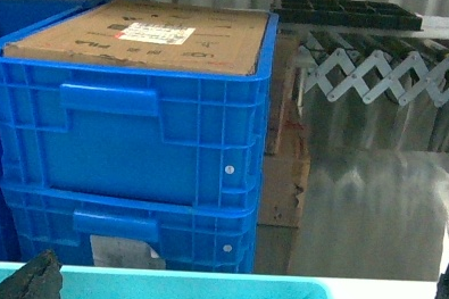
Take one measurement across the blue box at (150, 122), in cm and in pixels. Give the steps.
Actual span ≈ 30.3 cm
Edges: (2, 138), (267, 110)
Span in pixels = √((267 - 2)² + (138 - 110)²) = 266 px
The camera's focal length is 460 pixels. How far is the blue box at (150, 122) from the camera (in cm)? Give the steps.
Distance from the camera = focal length × actual span / span in pixels = 460 × 30.3 / 266 = 52.4 cm
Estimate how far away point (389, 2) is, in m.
1.801
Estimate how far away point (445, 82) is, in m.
1.378
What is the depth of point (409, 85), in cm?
137.1
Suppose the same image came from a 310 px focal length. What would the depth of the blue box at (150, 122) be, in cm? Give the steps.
Distance from the camera = focal length × actual span / span in pixels = 310 × 30.3 / 266 = 35.3 cm
